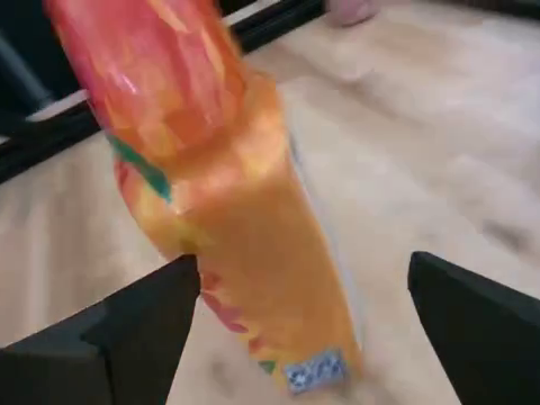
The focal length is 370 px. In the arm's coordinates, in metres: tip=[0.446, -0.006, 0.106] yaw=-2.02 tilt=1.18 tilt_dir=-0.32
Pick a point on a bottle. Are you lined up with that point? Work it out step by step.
Bottle: pixel (233, 203)
Going straight down, the gripper lands at: (356, 393)
Error right in the picture ~ -0.014 m
Error up in the picture ~ 0.011 m
Picture right, in the arm's axes = (cos(yaw), sin(yaw)) = (cos(-2.02), sin(-2.02)) = (-0.434, -0.901)
Picture up, in the arm's axes = (-sin(yaw), cos(yaw)) = (0.901, -0.434)
Move = error right * picture right + error up * picture up = -0.014 * (-0.434, -0.901) + 0.011 * (0.901, -0.434) = (0.016, 0.008) m
Target = tip + move = (0.446, -0.006) + (0.016, 0.008) = (0.462, 0.002) m
Distance to move = sqrt(0.016**2 + 0.008**2) = 0.018 m
Lined up (within 0.02 m)? 0.018 < 0.02, so yes
